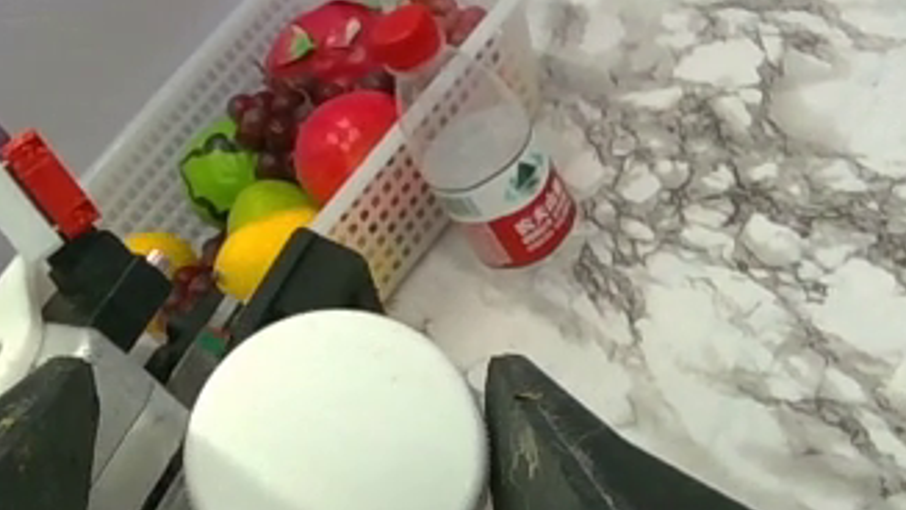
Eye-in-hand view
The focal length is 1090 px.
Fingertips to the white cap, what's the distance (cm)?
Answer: 1.8 centimeters.
